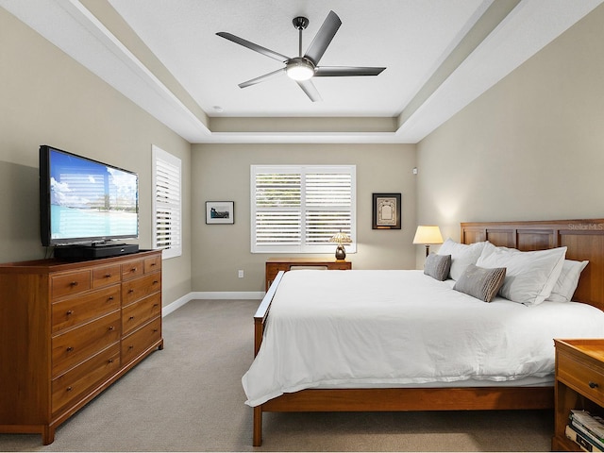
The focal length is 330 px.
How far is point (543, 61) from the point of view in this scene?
2621 millimetres

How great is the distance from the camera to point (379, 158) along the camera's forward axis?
569cm

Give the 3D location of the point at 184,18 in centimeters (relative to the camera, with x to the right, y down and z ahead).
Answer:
(-99, -176, 278)

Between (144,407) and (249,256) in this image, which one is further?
(249,256)

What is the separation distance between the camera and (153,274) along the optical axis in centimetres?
328

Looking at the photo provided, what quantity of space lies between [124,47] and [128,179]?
1.15 metres

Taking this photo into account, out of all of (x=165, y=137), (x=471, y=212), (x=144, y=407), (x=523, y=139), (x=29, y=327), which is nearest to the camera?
(x=29, y=327)

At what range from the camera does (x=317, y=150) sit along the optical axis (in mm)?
5688

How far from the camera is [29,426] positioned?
194cm

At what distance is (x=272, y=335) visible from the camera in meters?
1.95

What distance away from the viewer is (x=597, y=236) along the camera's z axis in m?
2.13

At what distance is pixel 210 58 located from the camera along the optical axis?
136 inches

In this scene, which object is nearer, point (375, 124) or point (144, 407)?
point (144, 407)

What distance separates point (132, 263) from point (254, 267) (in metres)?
2.94

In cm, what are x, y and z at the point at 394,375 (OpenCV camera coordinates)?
(55, 88, 195)

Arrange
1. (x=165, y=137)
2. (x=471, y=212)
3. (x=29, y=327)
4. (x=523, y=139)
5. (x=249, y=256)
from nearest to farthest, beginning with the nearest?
(x=29, y=327) < (x=523, y=139) < (x=471, y=212) < (x=165, y=137) < (x=249, y=256)

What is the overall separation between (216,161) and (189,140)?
55cm

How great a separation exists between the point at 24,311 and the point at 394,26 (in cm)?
348

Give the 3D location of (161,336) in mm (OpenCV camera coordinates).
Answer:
(-1502, 1178, 3525)

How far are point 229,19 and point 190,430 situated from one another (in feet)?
10.3

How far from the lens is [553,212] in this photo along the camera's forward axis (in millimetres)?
2551

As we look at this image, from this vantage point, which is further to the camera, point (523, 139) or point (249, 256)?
point (249, 256)

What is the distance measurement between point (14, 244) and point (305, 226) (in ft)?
13.2
